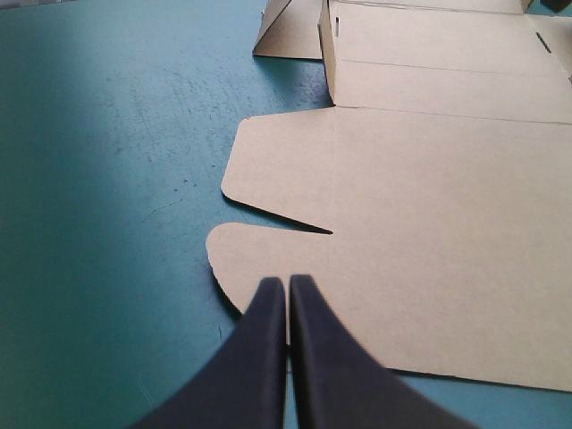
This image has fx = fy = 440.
**Question:** Next: point x=533, y=168 or point x=497, y=267, which is closer to the camera? Reply in plain English.
**Answer:** Closer: point x=497, y=267

**Question:** How far from the camera would you say point x=436, y=298 is? Reply in plain English.
**Answer:** 314mm from the camera.

**Question:** Estimate the extra distance from the camera to point x=538, y=164 compared with point x=30, y=267. Reply in plain English.
**Answer:** By about 94mm.

**Question:** Which has the larger distance to the camera, point x=134, y=28 or point x=216, y=328? Reply in plain English.
**Answer:** Point x=134, y=28 is the more distant one.

**Question:** What is the direct line distance between point x=538, y=164 and point x=30, y=267? Reply in plain English.
**Answer:** Just about 442mm.

